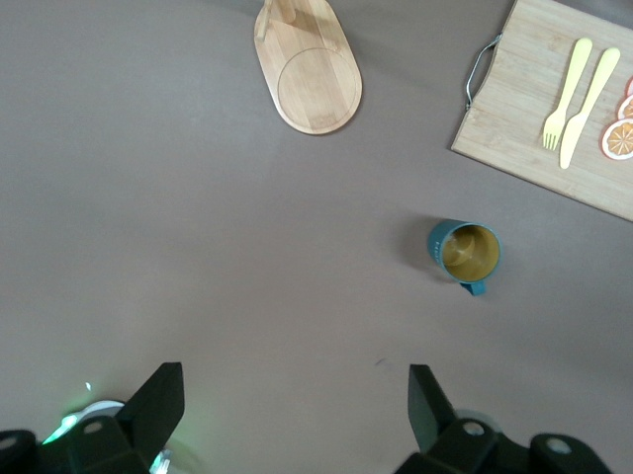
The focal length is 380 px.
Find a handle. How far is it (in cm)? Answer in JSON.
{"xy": [584, 44], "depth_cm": 53.5}
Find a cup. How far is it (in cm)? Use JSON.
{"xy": [465, 247], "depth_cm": 58.7}
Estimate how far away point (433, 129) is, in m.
0.587
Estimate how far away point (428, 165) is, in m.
0.594
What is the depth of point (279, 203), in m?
0.618
